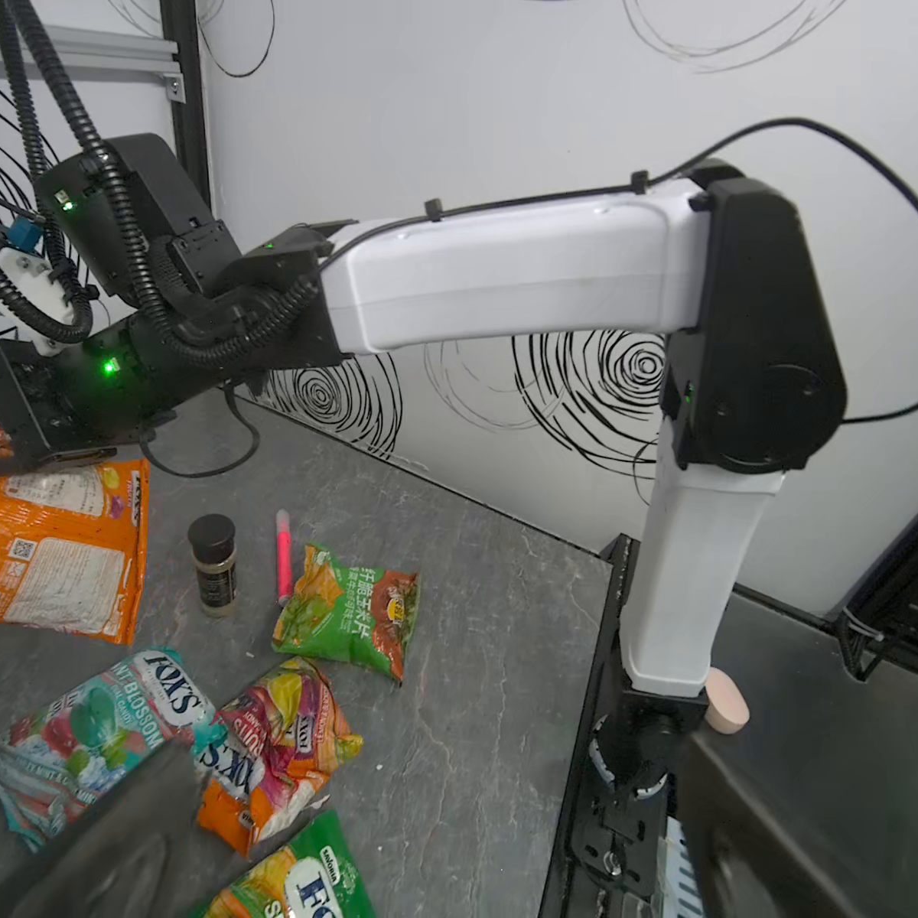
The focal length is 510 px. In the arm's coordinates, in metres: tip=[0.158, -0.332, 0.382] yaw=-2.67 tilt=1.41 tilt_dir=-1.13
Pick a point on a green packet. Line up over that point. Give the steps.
Green packet: pixel (349, 613)
Going straight down, the gripper lands: below the picture
Offset right in the picture ≈ -0.033 m
Offset up in the picture ≈ 0.282 m
Picture right, in the arm's axes = (cos(yaw), sin(yaw)) = (cos(-2.67), sin(-2.67)) = (-0.891, -0.454)
Picture up, in the arm's axes = (-sin(yaw), cos(yaw)) = (0.454, -0.891)
Move = offset right × picture right + offset up × picture up = -0.033 × (-0.891, -0.454) + 0.282 × (0.454, -0.891) = (0.157, -0.236) m
New position = tip + move = (0.158, -0.332) + (0.157, -0.236) = (0.315, -0.568) m
Length of the move = √(0.157² + (-0.236)²) = 0.283 m
Lined up to begin with (within 0.02 m)? 0.283 ≥ 0.02, so no
